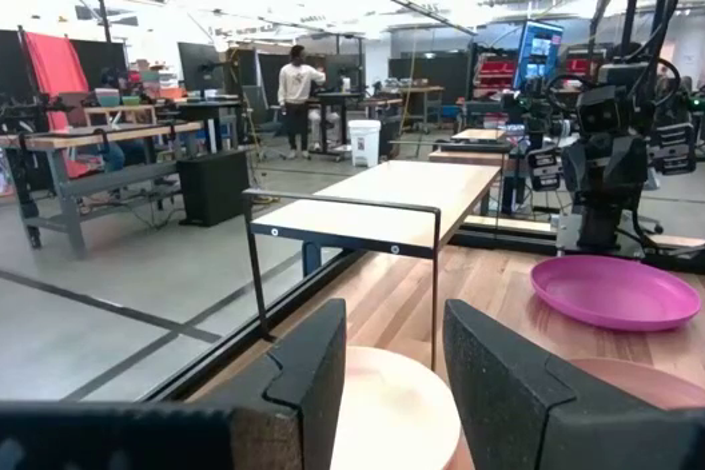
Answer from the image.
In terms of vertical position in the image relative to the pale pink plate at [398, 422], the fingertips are further up.
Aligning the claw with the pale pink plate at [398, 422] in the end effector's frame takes 0.022 metres to the right and 0.220 metres down.
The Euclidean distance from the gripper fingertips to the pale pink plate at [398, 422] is 0.302 metres.
